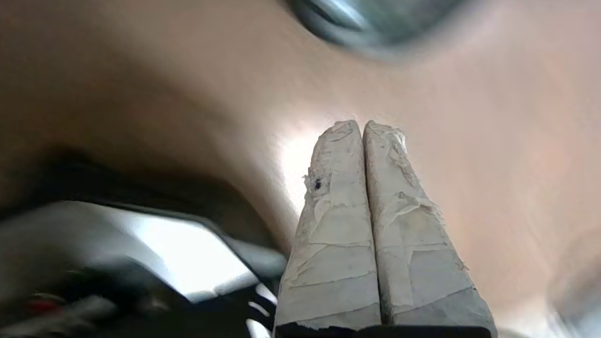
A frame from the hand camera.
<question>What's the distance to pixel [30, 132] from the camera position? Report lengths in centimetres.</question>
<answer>roughly 65 centimetres</answer>
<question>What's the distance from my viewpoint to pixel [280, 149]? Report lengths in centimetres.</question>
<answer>roughly 75 centimetres</answer>
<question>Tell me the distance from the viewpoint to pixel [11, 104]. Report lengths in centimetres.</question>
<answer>roughly 62 centimetres</answer>
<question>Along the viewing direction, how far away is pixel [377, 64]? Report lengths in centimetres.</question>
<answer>roughly 70 centimetres</answer>
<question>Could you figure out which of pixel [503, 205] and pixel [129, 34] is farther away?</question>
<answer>pixel [503, 205]</answer>
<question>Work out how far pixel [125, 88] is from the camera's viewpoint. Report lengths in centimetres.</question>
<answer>roughly 64 centimetres</answer>
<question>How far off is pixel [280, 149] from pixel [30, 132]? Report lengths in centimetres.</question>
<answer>roughly 40 centimetres</answer>
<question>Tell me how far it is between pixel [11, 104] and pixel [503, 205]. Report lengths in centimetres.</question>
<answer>roughly 100 centimetres</answer>
